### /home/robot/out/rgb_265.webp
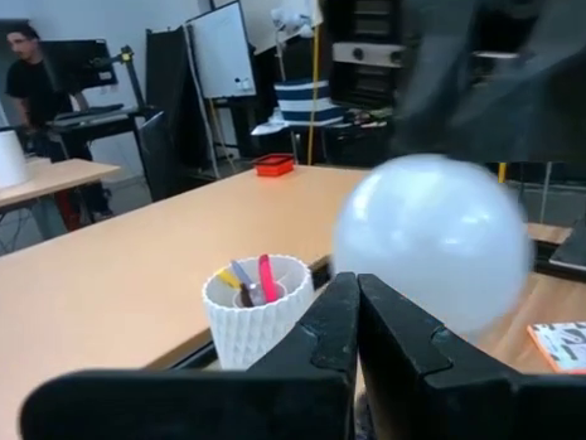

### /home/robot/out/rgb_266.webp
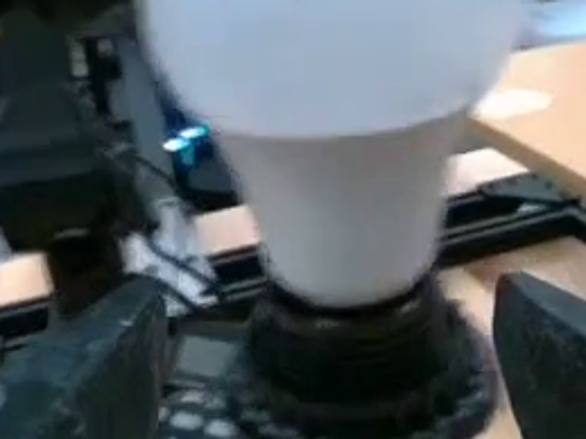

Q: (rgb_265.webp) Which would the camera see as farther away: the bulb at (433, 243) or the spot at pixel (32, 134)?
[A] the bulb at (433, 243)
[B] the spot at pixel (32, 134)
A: [B] the spot at pixel (32, 134)
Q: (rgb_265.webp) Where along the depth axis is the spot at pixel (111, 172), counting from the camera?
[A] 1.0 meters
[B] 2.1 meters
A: [B] 2.1 meters
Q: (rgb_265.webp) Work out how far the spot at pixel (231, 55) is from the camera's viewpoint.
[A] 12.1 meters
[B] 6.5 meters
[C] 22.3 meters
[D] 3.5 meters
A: [D] 3.5 meters
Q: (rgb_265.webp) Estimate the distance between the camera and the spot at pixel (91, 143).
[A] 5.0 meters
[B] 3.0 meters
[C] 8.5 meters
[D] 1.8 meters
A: [B] 3.0 meters
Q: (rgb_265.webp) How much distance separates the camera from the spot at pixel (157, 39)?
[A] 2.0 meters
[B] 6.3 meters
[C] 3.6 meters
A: [C] 3.6 meters
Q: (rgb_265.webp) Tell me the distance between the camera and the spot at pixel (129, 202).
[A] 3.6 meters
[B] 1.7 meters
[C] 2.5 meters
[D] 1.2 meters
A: [A] 3.6 meters
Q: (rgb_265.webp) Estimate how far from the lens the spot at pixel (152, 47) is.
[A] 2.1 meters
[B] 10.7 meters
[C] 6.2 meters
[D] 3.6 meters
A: [D] 3.6 meters
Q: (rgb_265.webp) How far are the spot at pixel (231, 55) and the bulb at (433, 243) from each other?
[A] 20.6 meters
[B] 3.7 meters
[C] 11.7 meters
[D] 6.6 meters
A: [B] 3.7 meters
